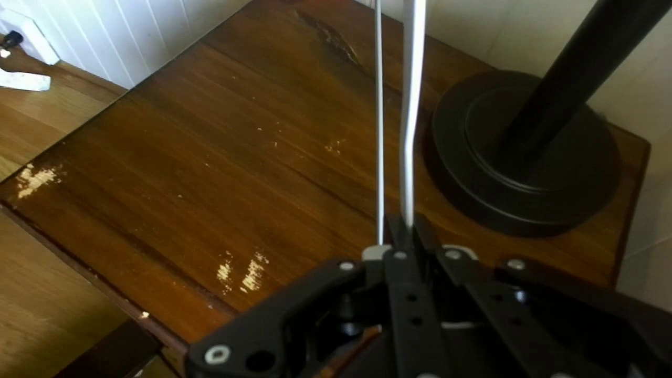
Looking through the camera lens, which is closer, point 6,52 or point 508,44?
point 508,44

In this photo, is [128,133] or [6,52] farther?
[6,52]

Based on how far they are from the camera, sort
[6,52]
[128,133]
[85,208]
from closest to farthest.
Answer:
[85,208]
[128,133]
[6,52]

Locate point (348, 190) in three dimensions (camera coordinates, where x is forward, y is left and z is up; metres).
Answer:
(0.318, -0.009, 0.001)

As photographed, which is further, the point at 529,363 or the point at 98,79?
the point at 98,79

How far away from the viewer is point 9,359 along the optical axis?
69.2cm

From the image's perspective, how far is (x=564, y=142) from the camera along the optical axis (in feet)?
1.032

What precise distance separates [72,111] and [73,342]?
0.568 metres

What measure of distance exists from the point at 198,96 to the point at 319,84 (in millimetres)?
112

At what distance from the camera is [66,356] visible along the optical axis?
70.2 cm

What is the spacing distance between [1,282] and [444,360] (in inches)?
38.23

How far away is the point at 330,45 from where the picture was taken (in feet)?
1.309

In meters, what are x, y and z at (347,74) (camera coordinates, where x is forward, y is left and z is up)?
(0.382, -0.009, 0.116)

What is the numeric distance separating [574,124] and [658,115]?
200 millimetres

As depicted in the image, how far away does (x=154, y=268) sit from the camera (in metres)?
0.270

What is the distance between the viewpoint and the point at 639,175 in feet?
1.165

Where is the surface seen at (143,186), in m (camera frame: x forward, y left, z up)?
(0.300, 0.152, 0.004)

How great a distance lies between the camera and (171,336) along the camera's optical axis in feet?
0.820

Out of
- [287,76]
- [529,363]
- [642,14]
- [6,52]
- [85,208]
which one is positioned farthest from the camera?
[6,52]

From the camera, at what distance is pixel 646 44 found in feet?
1.268

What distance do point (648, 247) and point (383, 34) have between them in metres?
0.330

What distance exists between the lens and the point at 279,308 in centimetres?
10.0

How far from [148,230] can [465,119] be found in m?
0.264
